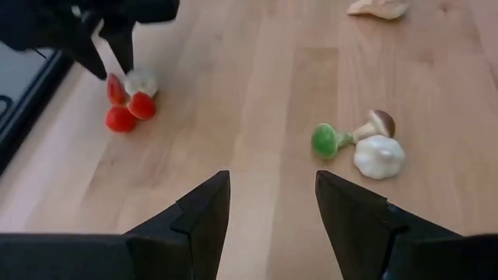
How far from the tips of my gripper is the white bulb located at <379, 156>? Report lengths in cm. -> 12.2 centimetres
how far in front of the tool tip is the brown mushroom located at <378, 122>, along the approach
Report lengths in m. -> 0.105 metres
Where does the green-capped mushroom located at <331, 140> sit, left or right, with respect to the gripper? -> right
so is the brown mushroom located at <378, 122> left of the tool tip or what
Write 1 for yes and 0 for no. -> 0
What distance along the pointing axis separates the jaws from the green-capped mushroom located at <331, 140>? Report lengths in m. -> 0.101 metres
